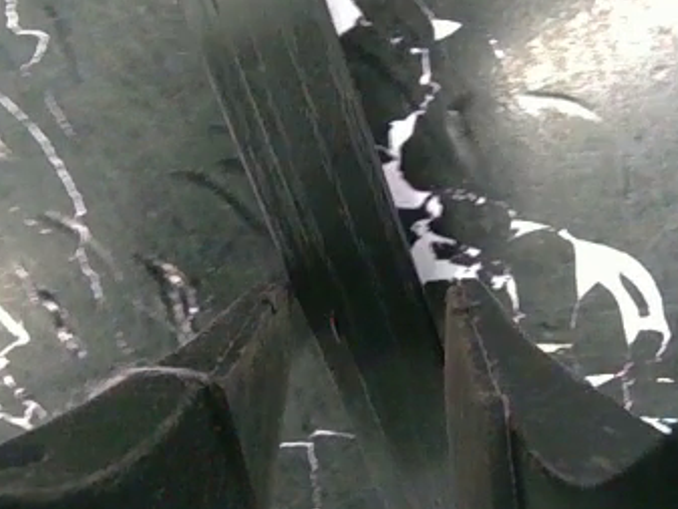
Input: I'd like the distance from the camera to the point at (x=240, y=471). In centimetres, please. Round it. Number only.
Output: 11
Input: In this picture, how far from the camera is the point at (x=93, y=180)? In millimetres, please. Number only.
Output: 152
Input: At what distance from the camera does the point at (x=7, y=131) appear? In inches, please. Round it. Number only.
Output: 6
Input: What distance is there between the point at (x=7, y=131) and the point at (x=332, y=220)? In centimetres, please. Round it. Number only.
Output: 6
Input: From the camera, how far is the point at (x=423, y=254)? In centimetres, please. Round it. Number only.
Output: 16
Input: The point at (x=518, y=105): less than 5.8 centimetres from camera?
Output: nope
